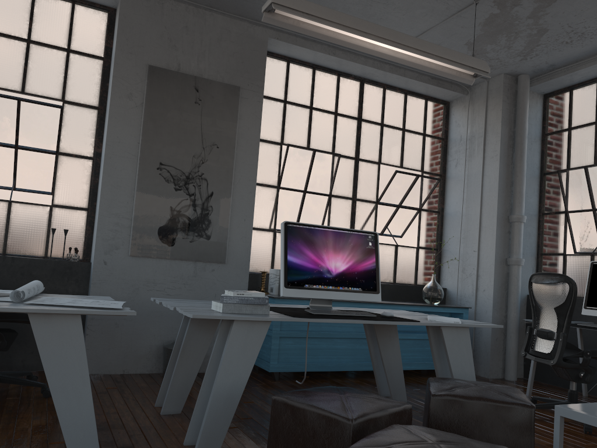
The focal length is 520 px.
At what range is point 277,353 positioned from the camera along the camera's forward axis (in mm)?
4431

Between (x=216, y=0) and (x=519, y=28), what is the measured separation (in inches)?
107

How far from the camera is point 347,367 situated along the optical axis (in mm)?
4736

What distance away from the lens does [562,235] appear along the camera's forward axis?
18.1 feet

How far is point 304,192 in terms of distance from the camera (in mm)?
5427

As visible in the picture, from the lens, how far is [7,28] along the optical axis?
4.27 metres

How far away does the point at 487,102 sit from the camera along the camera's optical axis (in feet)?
18.9

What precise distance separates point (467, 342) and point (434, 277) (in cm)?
236

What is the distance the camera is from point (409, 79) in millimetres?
5728

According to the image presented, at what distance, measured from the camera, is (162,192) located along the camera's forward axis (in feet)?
14.6

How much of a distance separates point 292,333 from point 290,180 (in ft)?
5.41

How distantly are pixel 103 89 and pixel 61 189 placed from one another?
95 cm

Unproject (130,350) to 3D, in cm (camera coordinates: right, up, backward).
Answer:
(-140, -94, -431)

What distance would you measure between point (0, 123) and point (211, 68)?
1.80 meters

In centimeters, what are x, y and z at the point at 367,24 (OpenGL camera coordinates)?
(47, 147, -355)

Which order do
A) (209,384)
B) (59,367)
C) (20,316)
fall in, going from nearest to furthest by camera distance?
1. (59,367)
2. (209,384)
3. (20,316)

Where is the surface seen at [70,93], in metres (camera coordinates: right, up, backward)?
(-1.97, 1.25, -4.46)

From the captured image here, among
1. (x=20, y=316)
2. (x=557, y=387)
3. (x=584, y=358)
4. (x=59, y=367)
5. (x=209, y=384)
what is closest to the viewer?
(x=59, y=367)

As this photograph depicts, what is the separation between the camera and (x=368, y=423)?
2008 mm

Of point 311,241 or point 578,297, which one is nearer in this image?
point 311,241

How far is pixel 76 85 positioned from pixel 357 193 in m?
2.99

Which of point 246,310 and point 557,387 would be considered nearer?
point 246,310

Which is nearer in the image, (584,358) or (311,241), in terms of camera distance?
(311,241)
